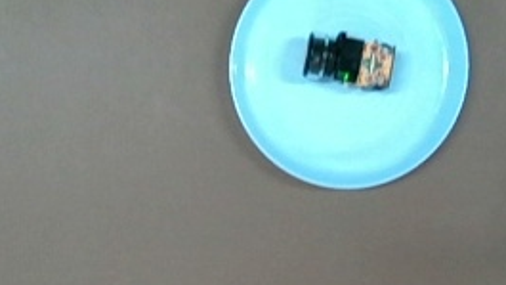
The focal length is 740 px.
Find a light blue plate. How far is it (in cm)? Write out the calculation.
Location: (335, 134)
Endpoints: (230, 66), (468, 66)
Span in the image = 468 - 230 = 238 px
Actual span ≈ 18.7 cm
Depth = focal length · actual span / span in the image = 740 · 18.7 / 238 = 58.1 cm
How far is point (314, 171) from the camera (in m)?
0.592
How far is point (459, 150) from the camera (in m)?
0.603
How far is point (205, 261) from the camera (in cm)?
61.6
